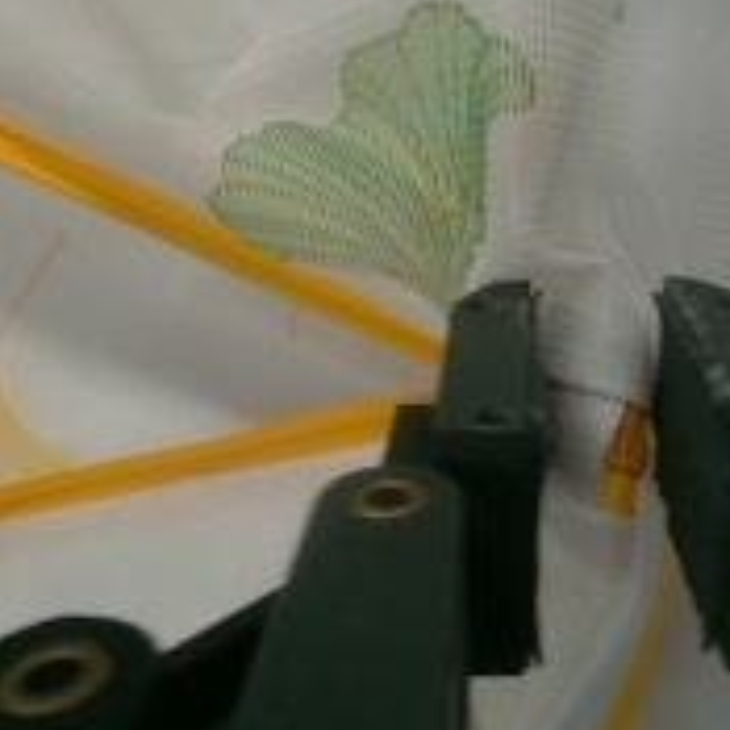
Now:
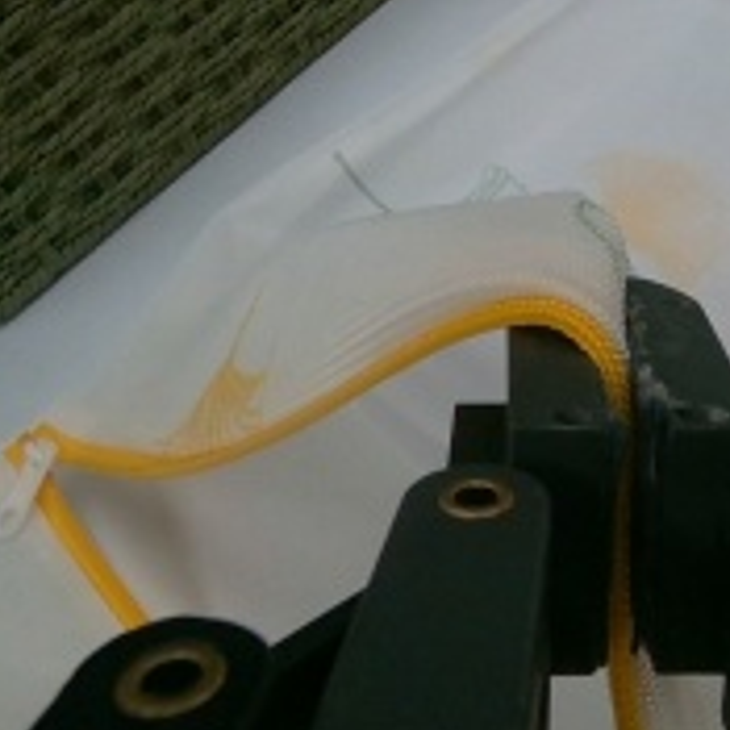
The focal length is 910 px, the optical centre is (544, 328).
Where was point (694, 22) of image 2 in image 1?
out of view
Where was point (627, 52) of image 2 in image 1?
out of view
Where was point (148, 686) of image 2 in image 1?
on the gripper
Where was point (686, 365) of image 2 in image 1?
on the gripper
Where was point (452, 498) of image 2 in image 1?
on the gripper
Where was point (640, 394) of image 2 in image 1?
on the gripper
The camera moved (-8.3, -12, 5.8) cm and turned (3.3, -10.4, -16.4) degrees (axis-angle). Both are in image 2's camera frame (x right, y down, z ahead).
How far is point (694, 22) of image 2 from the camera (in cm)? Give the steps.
Same point in image 1: out of view, so can't triangulate
Estimated depth ≈ 28.4 cm
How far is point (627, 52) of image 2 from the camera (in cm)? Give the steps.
Same point in image 1: out of view, so can't triangulate
Estimated depth ≈ 28.6 cm
